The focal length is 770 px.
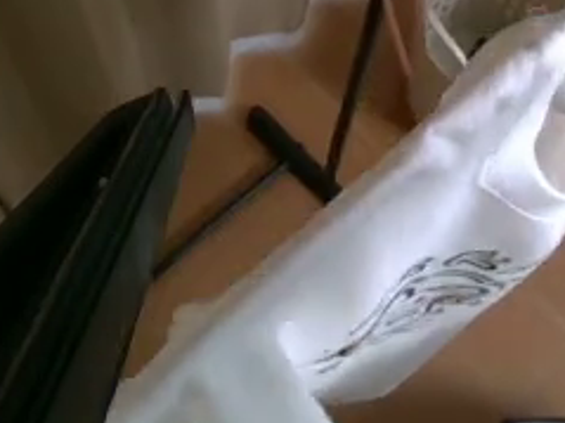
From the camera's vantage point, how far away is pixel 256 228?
4.704 feet

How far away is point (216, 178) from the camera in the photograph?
1.47 metres

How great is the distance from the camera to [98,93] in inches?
46.31

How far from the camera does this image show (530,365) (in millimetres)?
1344

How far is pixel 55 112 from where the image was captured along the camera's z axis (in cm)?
120.5

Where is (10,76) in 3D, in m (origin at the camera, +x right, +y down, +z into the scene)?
(-0.347, -0.179, 1.065)

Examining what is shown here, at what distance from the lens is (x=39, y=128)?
47.45 inches

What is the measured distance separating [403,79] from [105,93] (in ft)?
2.05

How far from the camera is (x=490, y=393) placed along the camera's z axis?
4.346ft

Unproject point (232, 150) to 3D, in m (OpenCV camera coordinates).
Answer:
(-0.087, -0.118, 1.487)

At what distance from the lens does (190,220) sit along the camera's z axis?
1432 millimetres

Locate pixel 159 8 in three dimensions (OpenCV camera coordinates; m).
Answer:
(-0.183, -0.312, 1.204)

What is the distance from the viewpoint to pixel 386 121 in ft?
4.96
